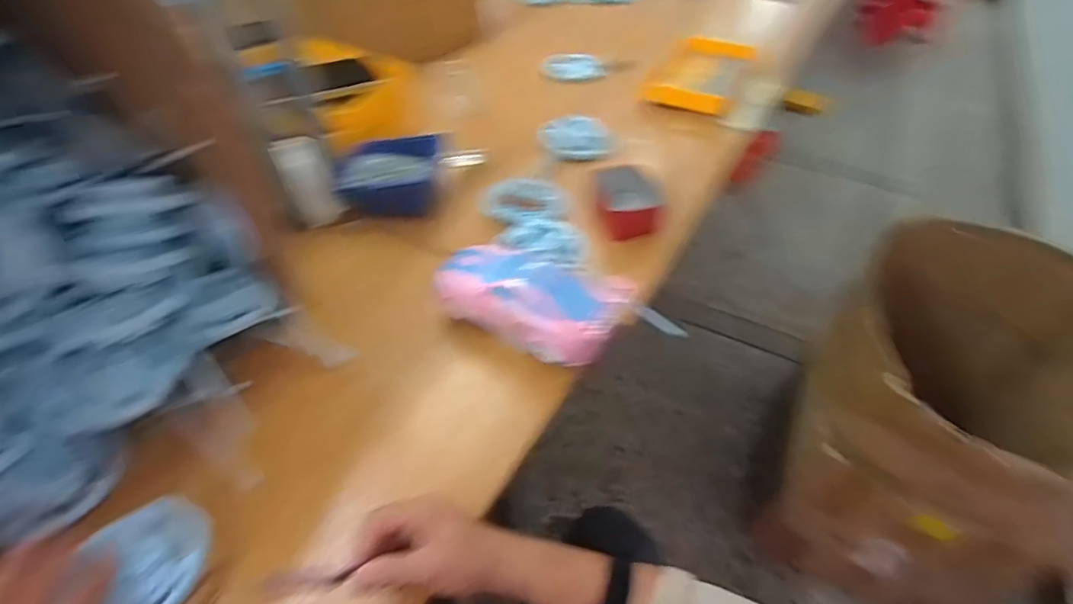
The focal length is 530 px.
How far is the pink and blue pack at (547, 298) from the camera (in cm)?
54.4
